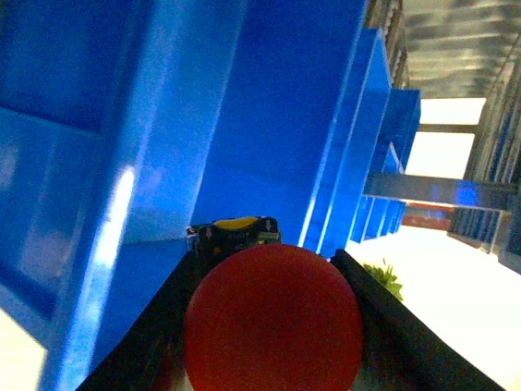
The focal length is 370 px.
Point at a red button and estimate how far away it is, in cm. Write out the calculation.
Pixel: (272, 324)
Endpoints: (185, 321), (360, 321)
Apparent span = 360 - 185 = 175 px
Physical span ≈ 3.5 cm
Distance from the camera = focal length * physical span / apparent span = 370 * 3.5 / 175 = 7.4 cm
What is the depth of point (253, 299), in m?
0.07
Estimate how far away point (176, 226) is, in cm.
52.3
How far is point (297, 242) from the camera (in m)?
0.49
